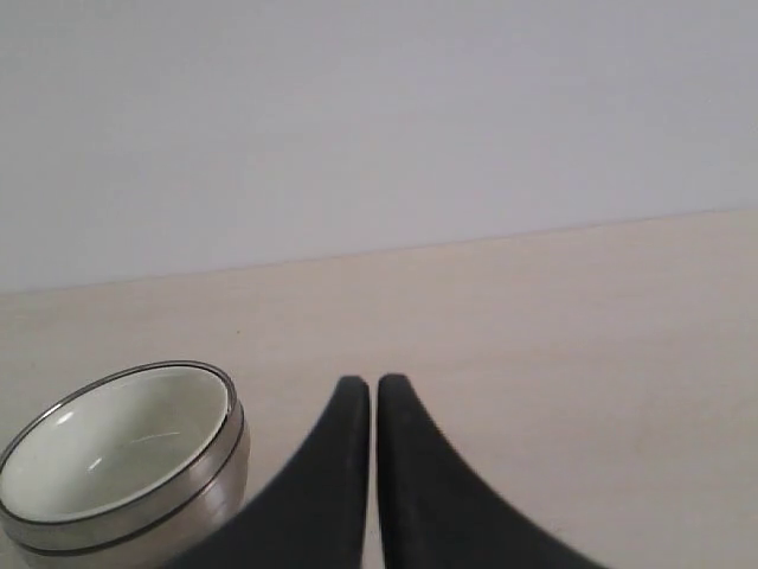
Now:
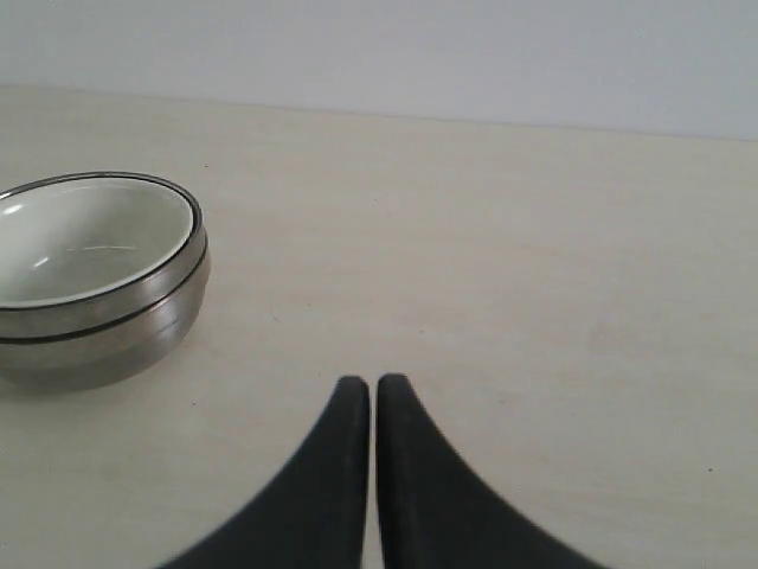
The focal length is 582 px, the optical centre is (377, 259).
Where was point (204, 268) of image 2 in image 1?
[244, 442]
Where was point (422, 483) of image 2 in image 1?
on the gripper
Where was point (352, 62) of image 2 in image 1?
[353, 209]
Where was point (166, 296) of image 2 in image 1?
[213, 479]
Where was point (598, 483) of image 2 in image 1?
out of view
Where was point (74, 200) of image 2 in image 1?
[118, 398]
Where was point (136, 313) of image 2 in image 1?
[187, 502]
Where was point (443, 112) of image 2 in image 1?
[446, 235]
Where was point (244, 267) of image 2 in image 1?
[284, 427]
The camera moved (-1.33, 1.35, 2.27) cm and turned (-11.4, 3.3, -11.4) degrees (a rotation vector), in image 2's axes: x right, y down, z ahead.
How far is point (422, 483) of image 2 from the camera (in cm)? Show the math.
In image 1: it moves with the camera, so can't triangulate
Estimated depth ≈ 7.8 cm
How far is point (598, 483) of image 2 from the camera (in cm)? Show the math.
In image 1: out of view, so can't triangulate
Estimated depth ≈ 29.8 cm
